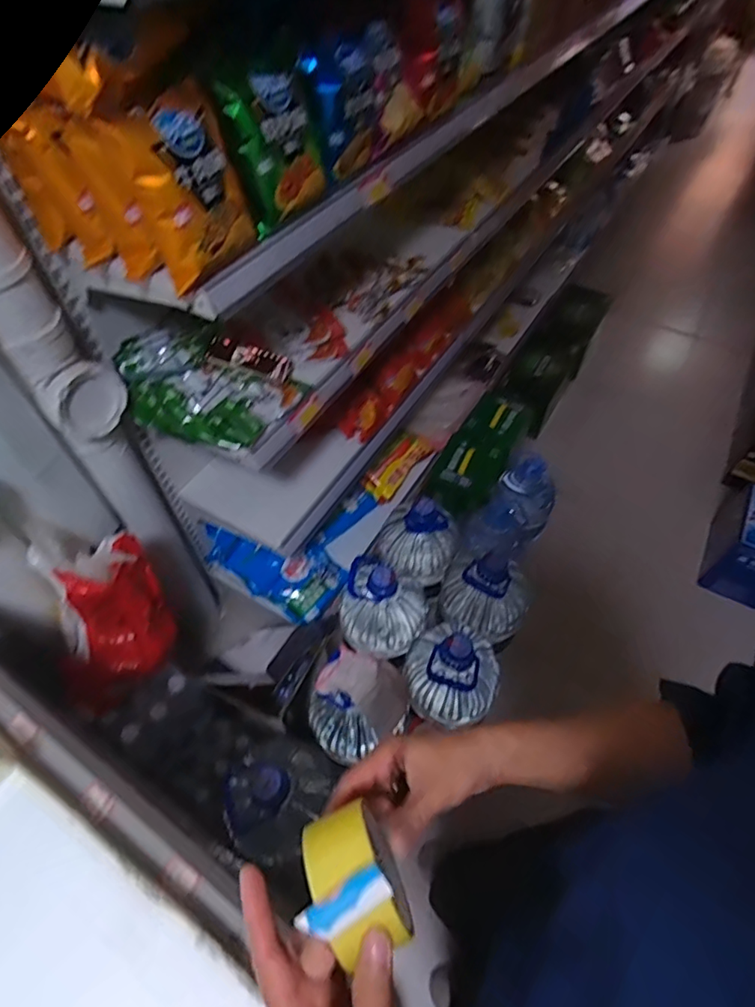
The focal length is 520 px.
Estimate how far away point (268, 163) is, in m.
0.661
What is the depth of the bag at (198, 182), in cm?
61.8
